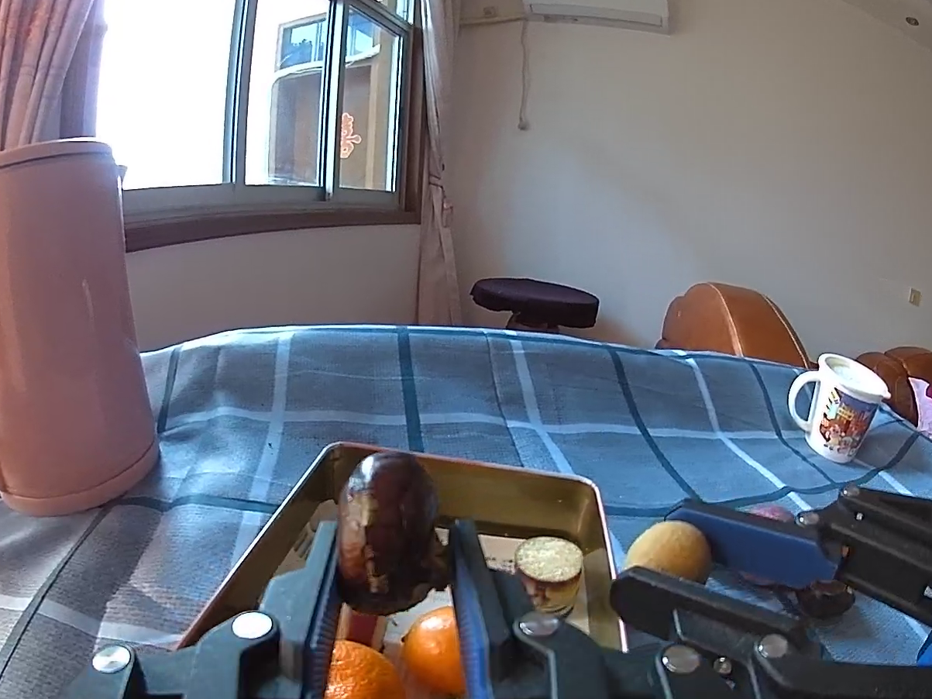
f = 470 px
Q: Planning a pinch grasp on the dark brown wrinkled fruit: how wide is it? (in millimeters)
A: ~22 millimetres
Q: Need the closer of the pink kettle and the dark brown wrinkled fruit to the camera.
A: the dark brown wrinkled fruit
Q: Tell me the distance from the viewpoint to the gold tin tray. (in millimeters)
A: ~249 millimetres
Q: Need the dark brown wrinkled fruit's length. (in millimeters)
A: ~37 millimetres
